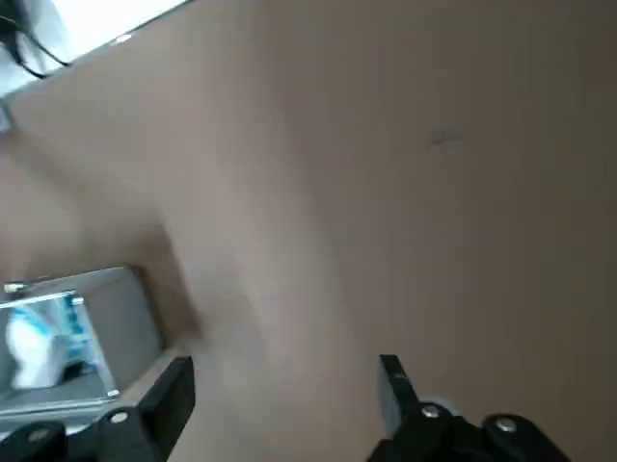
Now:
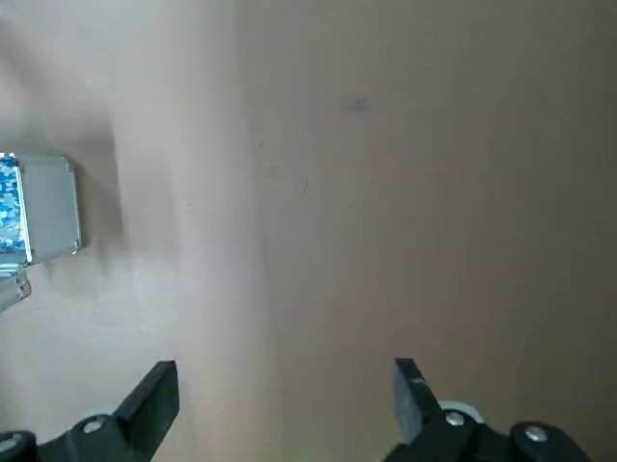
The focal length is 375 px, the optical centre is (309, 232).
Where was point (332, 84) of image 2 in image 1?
[402, 118]
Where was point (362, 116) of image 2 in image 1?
[451, 149]
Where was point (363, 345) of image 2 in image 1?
hidden
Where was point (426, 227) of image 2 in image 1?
[565, 271]
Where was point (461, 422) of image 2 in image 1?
on the gripper
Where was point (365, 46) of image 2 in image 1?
[437, 59]
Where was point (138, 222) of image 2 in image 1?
[214, 319]
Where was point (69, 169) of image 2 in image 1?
[133, 279]
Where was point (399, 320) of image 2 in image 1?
[547, 388]
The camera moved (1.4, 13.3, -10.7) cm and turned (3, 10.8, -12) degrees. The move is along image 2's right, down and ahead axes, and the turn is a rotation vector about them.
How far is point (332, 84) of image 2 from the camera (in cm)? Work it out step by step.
Same point in image 1: (402, 118)
Lens distortion: small
With the camera's turn undone = (402, 118) rotated by (-3, -10.8, 12) degrees = (348, 156)
Shift in y = 156 - 84 = 72 px
Pixels from centre = 156 - 232 = -76 px
Depth = (focal length * move down - pixels from centre * move ahead) / shift = (375 * 13.3 - (-76) * (-10.7)) / 72 = (4987.5 - 813.2) / 72 = 4174.3 / 72 = 58.0 cm
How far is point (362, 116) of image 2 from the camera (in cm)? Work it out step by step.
Same point in image 1: (451, 149)
Lens distortion: small
With the camera's turn undone = (451, 149) rotated by (-3, -10.8, 12) degrees = (385, 195)
Shift in y = 195 - 116 = 79 px
Pixels from centre = 195 - 232 = -37 px
Depth = (focal length * move down - pixels from centre * move ahead) / shift = (375 * 13.3 - (-37) * (-10.7)) / 79 = (4987.5 - 395.9) / 79 = 4591.6 / 79 = 58.1 cm
